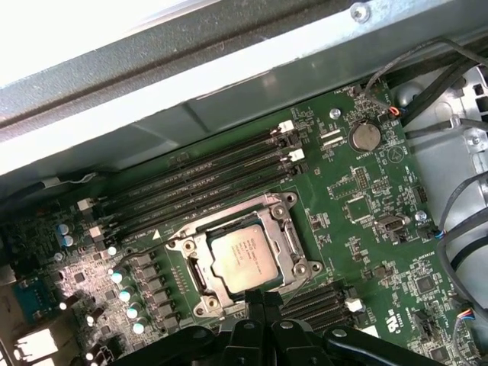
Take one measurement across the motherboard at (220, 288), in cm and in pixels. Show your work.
Physical size ≈ 28.5 cm
Opposite edges: (76, 339), (430, 215)
Apparent size = √((430 − 76)² + (339 − 215)²) = 375 px
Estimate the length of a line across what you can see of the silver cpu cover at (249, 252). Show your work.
Physical size ≈ 8.2 cm
Opposite edges: (191, 274), (296, 235)
Apparent size = √((296 − 191)² + (274 − 235)²) = 112 px
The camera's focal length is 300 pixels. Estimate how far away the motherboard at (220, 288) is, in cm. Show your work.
Depth = focal length × physical size / apparent size = 300 × 28.5 / 375 = 22.8 cm
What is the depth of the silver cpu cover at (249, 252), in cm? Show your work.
Depth = focal length × physical size / apparent size = 300 × 8.2 / 112 = 22.0 cm
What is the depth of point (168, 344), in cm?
10.2
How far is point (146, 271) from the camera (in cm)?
21.8
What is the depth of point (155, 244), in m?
0.224
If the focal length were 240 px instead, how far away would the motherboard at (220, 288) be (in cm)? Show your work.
Depth = focal length × physical size / apparent size = 240 × 28.5 / 375 = 18.2 cm
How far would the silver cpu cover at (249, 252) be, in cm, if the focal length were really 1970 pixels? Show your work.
Depth = focal length × physical size / apparent size = 1970 × 8.2 / 112 = 144.2 cm
